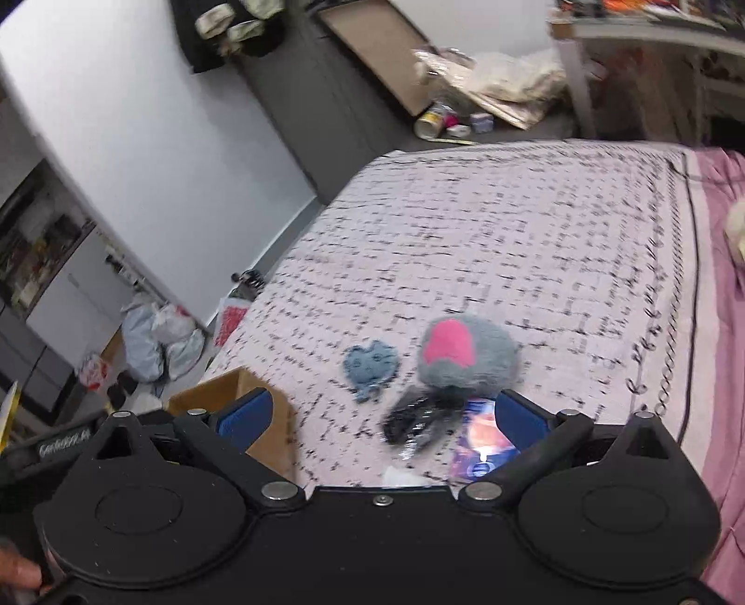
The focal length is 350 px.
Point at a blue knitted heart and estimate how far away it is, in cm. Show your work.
Position in the image: (371, 366)
Endpoints: (366, 345), (379, 395)
Apparent size = √((379 − 366)² + (395 − 345)²) = 52 px
Actual size ≈ 6.0 cm
Distance = focal length × actual size / apparent size = 350 × 6.0 / 52 = 40.4 cm
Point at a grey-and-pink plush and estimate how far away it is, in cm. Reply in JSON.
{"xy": [465, 356], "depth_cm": 26.8}
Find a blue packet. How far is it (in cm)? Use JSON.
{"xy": [484, 441], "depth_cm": 25.3}
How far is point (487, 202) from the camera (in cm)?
50.0
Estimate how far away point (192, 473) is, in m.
0.06
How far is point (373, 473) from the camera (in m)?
0.30
